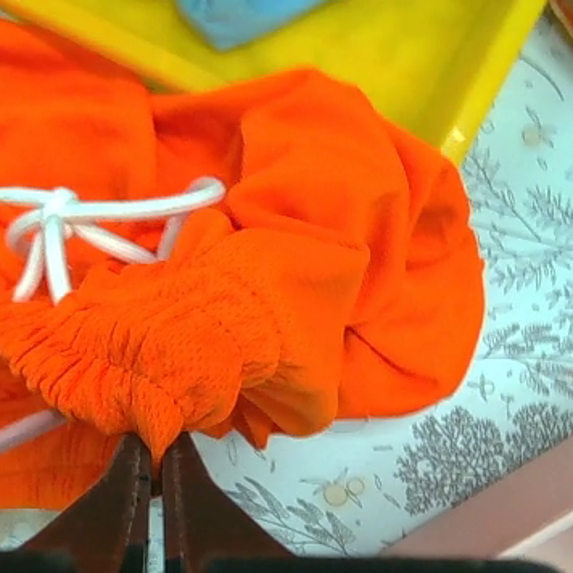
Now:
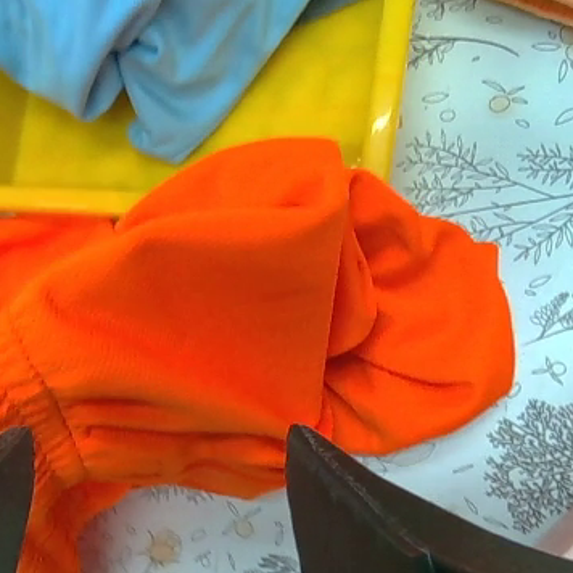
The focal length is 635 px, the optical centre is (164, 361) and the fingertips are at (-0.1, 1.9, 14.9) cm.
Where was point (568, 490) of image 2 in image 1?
[458, 489]
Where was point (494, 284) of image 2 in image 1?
[481, 299]
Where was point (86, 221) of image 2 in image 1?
[107, 68]
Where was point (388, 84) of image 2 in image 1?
[483, 95]
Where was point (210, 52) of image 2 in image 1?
out of view
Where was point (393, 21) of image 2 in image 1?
[511, 34]
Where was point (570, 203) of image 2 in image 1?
[550, 251]
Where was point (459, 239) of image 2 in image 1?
[471, 249]
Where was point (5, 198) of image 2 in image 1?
[31, 0]
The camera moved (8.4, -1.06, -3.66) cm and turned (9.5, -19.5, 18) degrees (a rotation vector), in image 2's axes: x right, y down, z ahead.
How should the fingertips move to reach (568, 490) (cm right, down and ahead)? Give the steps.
In image 1: (458, 489)
Lens distortion: small
With the camera's turn undone = (458, 489) rotated by (-9.5, 19.5, -18) degrees = (862, 483)
Disparity in x = 862 - 568 = 294 px
Pixels from centre = 862 - 164 = 698 px
Depth = (focal length * move right - pixels from centre * move ahead) / disparity = (635 * 8.4 - 698 * (-3.66)) / 294 = (5334 - (-2554.68)) / 294 = 7888.68 / 294 = 26.8 cm
Right of the camera ~ 17.3 cm
Down from the camera ~ 5.5 cm
Offset = (right, down, depth) - fingertips = (17.3, 5.5, 26.8) - (-0.1, 1.9, 14.9) = (17.4, 3.6, 11.9) cm
Is that point where the fingertips would close? no
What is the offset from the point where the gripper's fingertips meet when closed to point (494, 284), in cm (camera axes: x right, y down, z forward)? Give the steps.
In image 1: (481, 299)
Lens distortion: small
With the camera's turn undone = (481, 299) rotated by (-9.5, 19.5, -18) degrees = (777, 243)
Disparity in x = 777 - 494 = 283 px
Pixels from centre = 777 - 164 = 613 px
Depth = (focal length * move right - pixels from centre * move ahead) / disparity = (635 * 8.4 - 613 * (-3.66)) / 283 = (5334 - (-2243.58)) / 283 = 7577.58 / 283 = 26.8 cm
Right of the camera = (x - centre x) * depth / focal length = (494 - 164) * 26.8 / 635 = 13.9 cm
Down from the camera = (y - centre y) * depth / focal length = (284 - 361) * 26.8 / 635 = -3.2 cm
Offset = (right, down, depth) - fingertips = (13.9, -3.2, 26.8) - (-0.1, 1.9, 14.9) = (14.0, -5.1, 11.9) cm
Is that point where the fingertips would close? no
